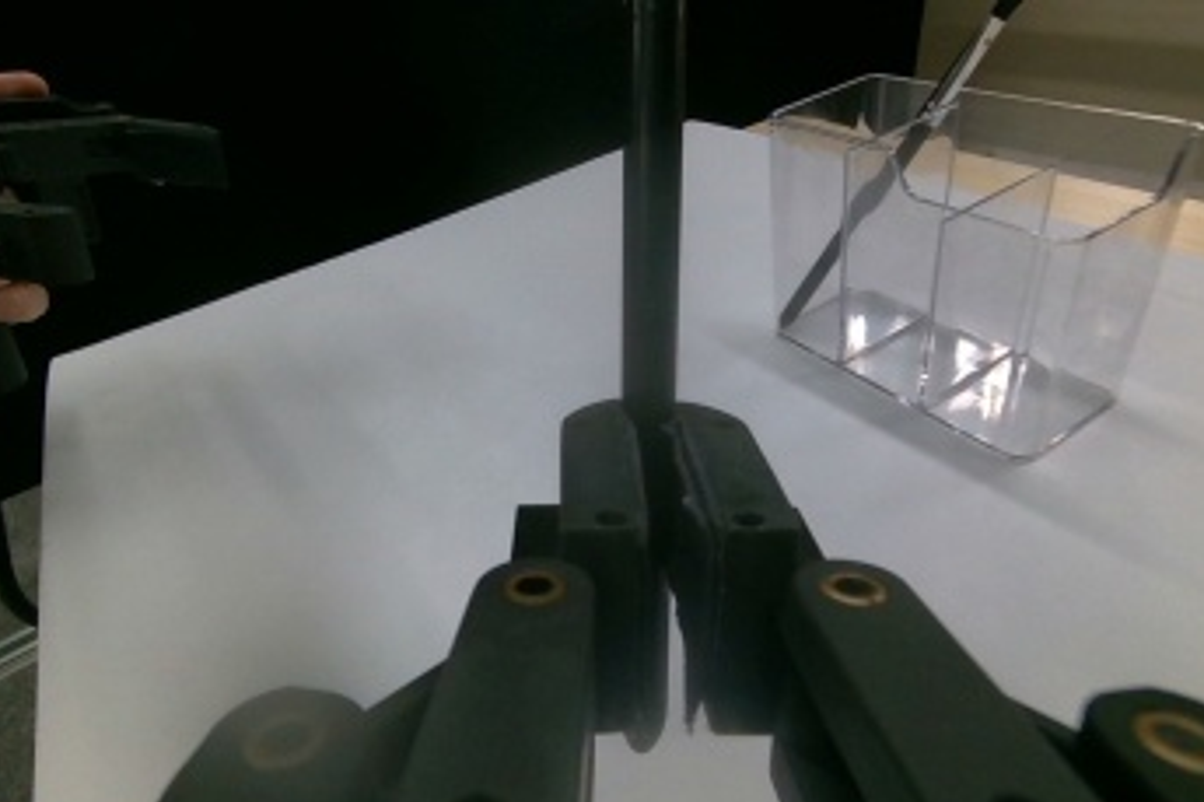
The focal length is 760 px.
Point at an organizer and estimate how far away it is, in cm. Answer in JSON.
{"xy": [904, 201], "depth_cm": 25.2}
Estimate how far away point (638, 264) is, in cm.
8.1
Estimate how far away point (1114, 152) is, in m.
0.245
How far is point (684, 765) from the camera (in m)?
0.201
